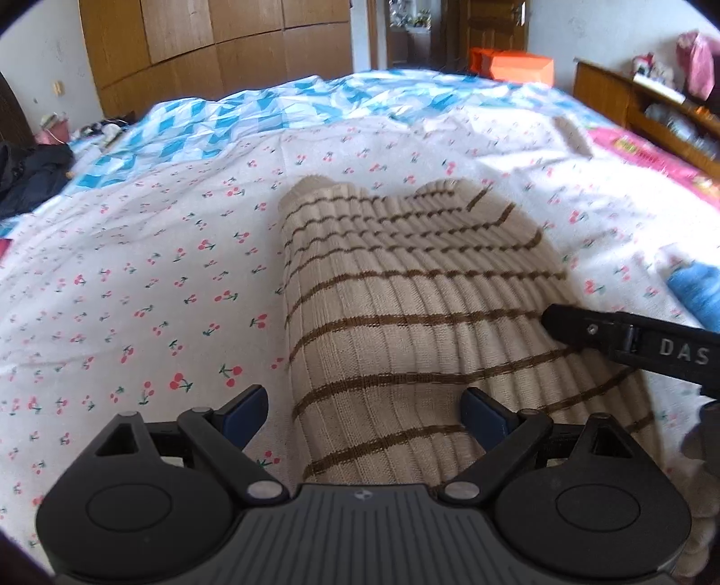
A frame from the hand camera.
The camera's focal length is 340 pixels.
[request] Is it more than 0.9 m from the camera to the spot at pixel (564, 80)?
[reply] yep
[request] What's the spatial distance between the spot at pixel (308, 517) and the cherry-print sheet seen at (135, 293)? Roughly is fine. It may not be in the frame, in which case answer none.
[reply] 0.28 m
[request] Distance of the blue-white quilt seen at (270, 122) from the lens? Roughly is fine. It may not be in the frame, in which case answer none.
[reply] 0.50 m
